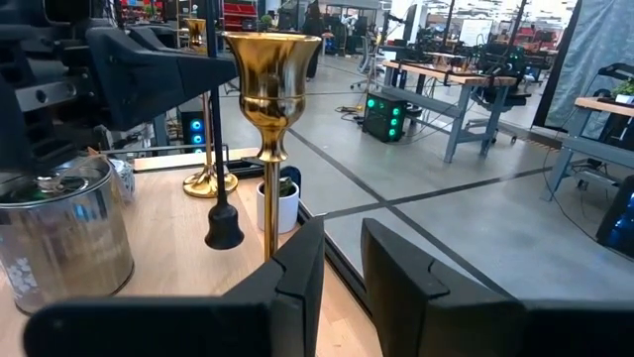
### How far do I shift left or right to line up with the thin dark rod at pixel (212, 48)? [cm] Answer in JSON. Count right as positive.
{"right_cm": -8.1}

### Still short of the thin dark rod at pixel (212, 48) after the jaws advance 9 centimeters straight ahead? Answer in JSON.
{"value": true}

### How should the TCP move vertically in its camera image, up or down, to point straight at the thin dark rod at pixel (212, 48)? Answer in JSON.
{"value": "up"}

